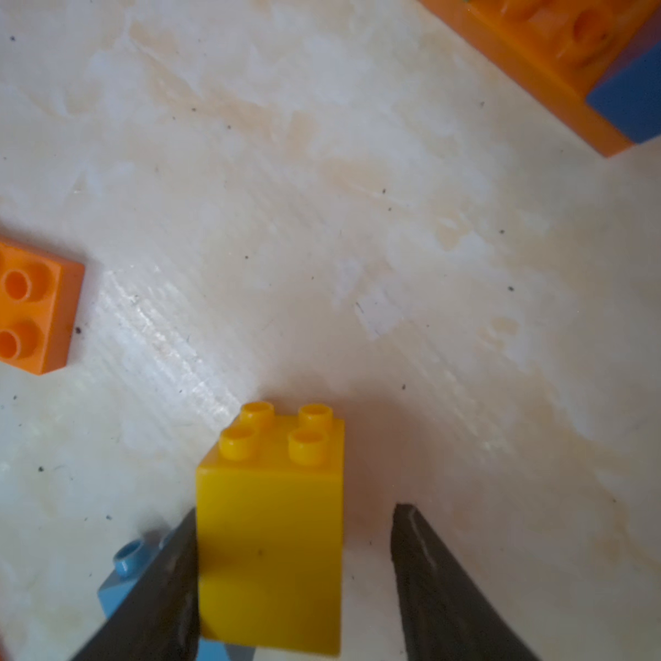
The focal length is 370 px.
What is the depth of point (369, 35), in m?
0.10
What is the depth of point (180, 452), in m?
0.12
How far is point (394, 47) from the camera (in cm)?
9.6
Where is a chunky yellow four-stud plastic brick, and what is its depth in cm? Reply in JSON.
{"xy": [270, 531], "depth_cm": 7.8}
